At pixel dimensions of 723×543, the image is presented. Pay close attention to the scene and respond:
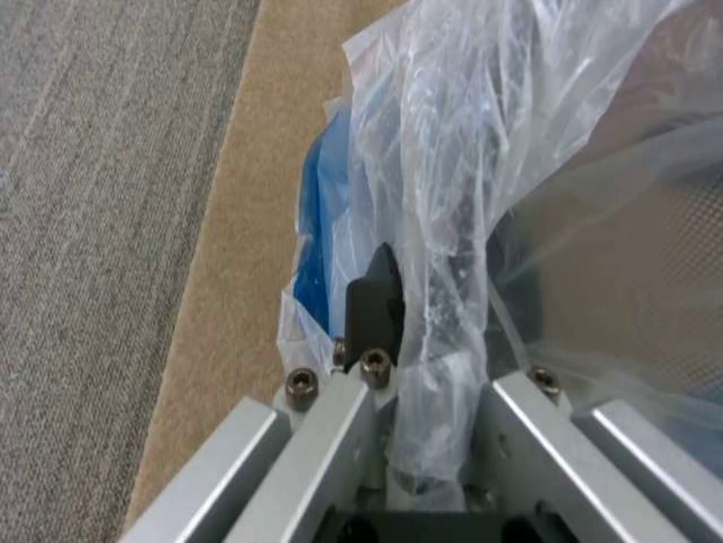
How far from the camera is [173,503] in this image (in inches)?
2.49

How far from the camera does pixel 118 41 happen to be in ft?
1.73

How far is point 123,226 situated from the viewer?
1.422ft

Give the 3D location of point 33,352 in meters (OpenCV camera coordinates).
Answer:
(-0.353, 0.063, 0.388)

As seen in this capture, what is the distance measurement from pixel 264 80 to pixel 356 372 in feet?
1.54

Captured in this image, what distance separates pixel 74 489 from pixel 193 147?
0.31 m

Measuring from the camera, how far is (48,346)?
1.281 ft

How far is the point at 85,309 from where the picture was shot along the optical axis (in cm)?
40.2

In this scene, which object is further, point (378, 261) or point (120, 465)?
point (120, 465)

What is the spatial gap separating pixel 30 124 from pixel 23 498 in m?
0.36

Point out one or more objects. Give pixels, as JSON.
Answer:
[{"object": "crinkled plastic bag", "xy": [451, 173]}]

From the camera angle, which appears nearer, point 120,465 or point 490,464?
point 490,464

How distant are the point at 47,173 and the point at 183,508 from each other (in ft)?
1.82

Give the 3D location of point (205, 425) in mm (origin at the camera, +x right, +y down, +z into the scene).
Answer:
(-154, 112, 361)

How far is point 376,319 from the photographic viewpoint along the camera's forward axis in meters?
0.12

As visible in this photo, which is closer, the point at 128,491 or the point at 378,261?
the point at 378,261

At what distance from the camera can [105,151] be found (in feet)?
1.53

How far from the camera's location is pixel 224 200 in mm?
437
